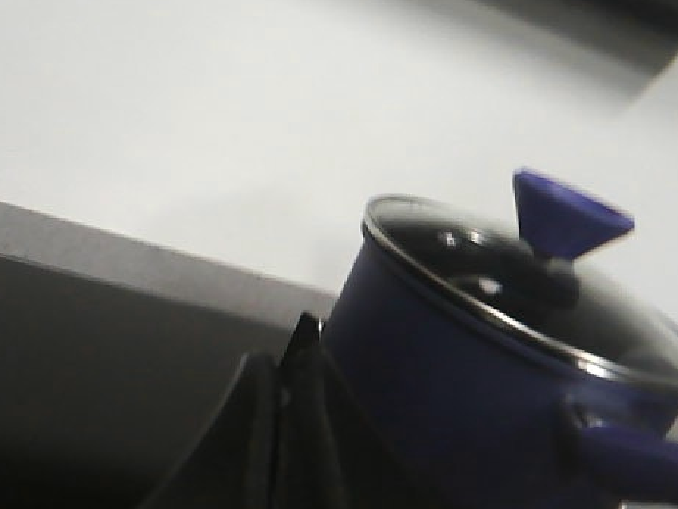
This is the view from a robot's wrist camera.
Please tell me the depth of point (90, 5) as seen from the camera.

approx. 19.5 in

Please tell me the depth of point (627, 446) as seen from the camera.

approx. 10.0 in

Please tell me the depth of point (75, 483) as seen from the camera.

approx. 12.7 in

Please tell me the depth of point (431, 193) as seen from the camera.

approx. 24.7 in

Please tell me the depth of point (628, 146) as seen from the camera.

approx. 25.5 in

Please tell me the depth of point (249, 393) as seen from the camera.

approx. 3.7 in

